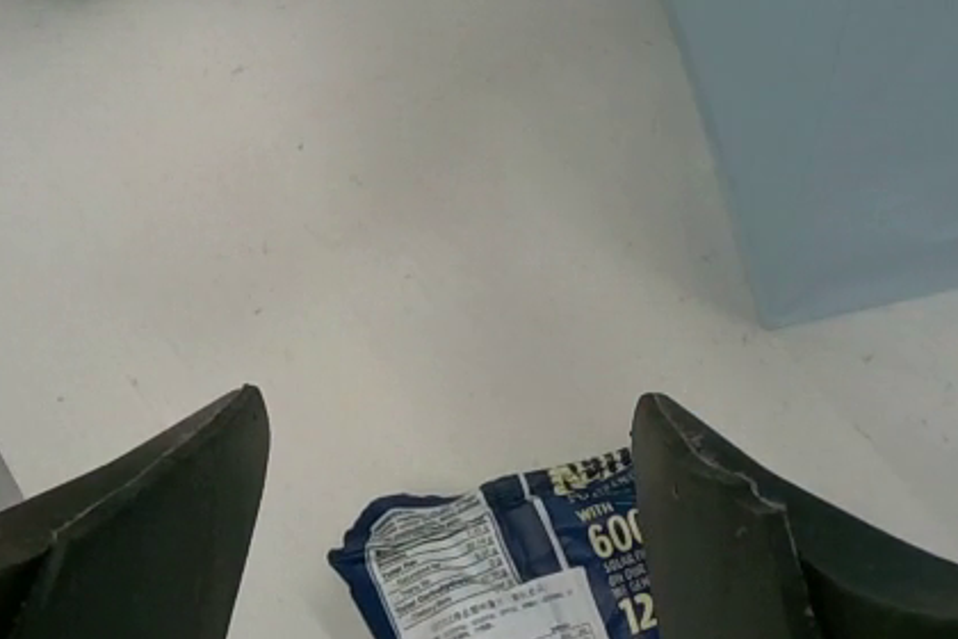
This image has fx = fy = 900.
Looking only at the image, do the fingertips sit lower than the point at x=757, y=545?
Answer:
No.
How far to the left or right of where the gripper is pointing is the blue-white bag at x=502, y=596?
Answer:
My estimate is 1.2 cm to the right.
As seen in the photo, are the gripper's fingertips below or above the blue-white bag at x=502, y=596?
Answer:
The gripper's fingertips appear above the blue-white bag at x=502, y=596 in the photo.
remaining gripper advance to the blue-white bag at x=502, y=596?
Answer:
Roughly 3.5 cm.
